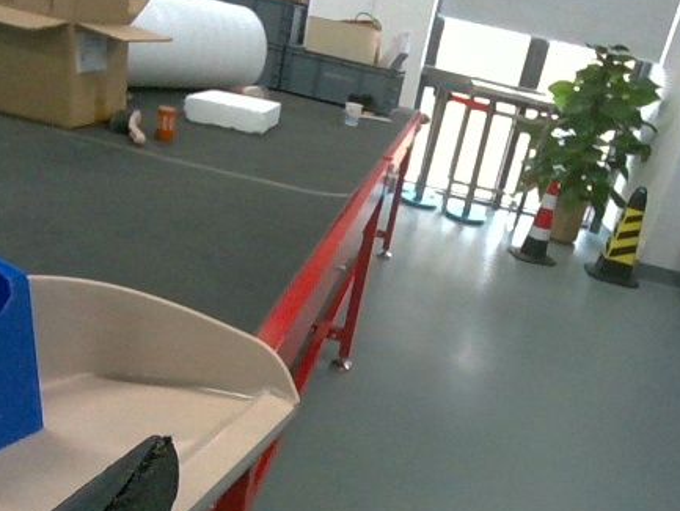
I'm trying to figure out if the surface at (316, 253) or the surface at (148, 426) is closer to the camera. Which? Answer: surface at (148, 426)
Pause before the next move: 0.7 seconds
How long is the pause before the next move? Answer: 0.7 seconds
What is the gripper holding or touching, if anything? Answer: It isn't clear from the photo that the gripper is holding or touching anything.
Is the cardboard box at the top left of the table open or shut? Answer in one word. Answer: Open
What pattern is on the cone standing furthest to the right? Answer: Yellow and black stripes
